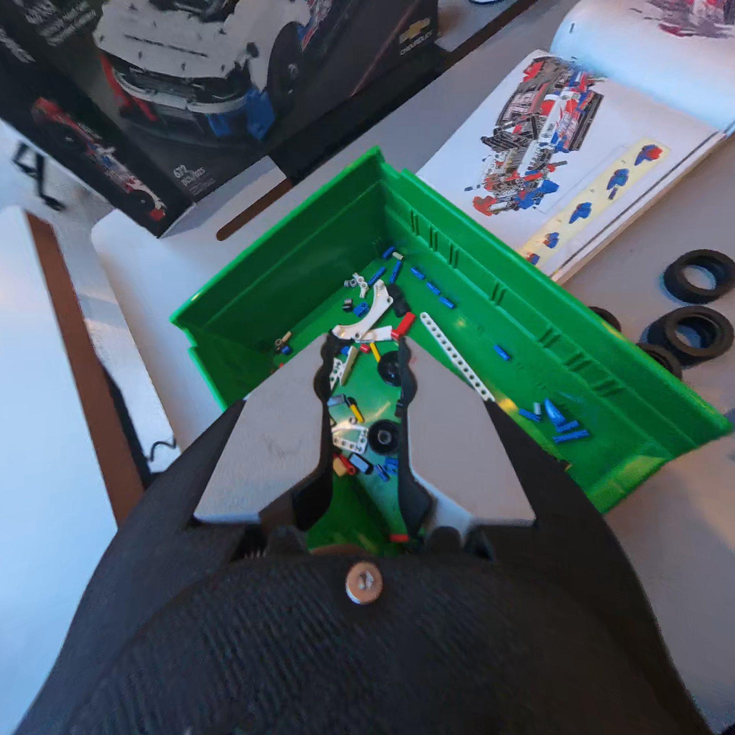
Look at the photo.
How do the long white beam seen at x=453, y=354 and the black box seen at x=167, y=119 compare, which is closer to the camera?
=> the long white beam
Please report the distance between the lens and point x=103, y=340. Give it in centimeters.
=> about 38.7 centimeters
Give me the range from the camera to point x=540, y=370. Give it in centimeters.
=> about 24.5 centimeters
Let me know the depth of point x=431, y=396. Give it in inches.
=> about 3.8 inches
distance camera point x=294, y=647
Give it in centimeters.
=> about 4.3 centimeters
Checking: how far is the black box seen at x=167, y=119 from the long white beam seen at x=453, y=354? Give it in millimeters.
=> about 390 millimeters
